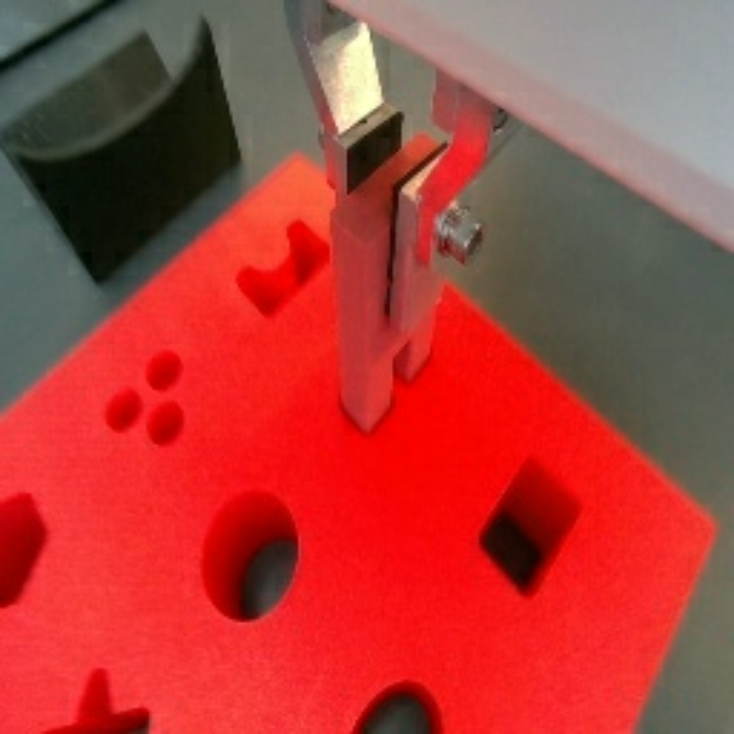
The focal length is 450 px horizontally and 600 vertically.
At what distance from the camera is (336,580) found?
15.6 cm

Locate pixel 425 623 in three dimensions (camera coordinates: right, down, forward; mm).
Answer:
(22, 64, 149)

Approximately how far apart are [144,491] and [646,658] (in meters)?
0.18

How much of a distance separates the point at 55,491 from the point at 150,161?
0.537 ft

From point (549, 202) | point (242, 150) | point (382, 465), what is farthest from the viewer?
point (242, 150)

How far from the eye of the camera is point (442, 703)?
0.14 m

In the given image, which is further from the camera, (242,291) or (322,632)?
(242,291)

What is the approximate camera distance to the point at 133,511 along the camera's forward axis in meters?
0.17

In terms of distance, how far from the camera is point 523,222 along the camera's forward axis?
0.29m

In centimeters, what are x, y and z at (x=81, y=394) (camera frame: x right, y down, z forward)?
(-11.9, 0.8, 19.1)

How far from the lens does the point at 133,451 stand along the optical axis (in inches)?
7.07

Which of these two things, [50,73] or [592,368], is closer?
[592,368]

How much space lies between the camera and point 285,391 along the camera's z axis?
18.7 centimetres

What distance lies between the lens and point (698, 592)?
19.6 centimetres

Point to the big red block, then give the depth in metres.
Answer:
[615,617], 0.147 metres

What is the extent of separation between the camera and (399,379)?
0.19m

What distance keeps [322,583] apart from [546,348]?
0.16 m

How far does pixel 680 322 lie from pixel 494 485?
164 millimetres
